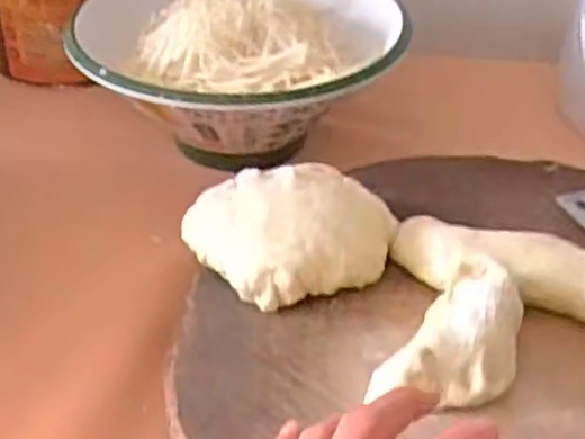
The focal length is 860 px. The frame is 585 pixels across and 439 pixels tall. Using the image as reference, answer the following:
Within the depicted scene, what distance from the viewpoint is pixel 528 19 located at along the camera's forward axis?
2.856 ft

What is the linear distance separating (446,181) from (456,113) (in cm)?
15.1

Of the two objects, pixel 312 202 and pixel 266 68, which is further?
pixel 266 68

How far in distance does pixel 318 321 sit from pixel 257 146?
0.599ft

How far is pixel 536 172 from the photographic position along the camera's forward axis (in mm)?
574

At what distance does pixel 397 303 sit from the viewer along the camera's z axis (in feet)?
1.514

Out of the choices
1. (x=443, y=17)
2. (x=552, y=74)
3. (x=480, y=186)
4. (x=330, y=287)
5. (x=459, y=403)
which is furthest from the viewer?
(x=443, y=17)

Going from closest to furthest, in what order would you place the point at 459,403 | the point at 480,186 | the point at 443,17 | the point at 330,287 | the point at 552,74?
1. the point at 459,403
2. the point at 330,287
3. the point at 480,186
4. the point at 552,74
5. the point at 443,17

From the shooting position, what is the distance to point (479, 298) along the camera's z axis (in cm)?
42.0

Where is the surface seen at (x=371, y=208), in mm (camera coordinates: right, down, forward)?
(45, -6, 489)

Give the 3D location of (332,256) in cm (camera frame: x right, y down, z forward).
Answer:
(2.1, 1.9, 45.4)

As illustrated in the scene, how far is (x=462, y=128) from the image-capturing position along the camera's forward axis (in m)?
0.693

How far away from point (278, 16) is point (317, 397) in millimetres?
295

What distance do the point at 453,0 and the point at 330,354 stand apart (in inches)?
22.08

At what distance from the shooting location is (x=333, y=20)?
64.7 cm

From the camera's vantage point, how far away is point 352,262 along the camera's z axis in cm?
46.0

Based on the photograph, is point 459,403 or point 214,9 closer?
point 459,403

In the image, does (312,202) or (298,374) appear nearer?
(298,374)

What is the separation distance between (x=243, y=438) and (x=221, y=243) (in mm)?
117

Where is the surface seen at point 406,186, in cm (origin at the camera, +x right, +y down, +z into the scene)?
(7.2, -2.1, 55.1)

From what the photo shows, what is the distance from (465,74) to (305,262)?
0.317 metres

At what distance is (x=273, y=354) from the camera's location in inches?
16.93

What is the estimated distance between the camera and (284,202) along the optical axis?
1.559ft
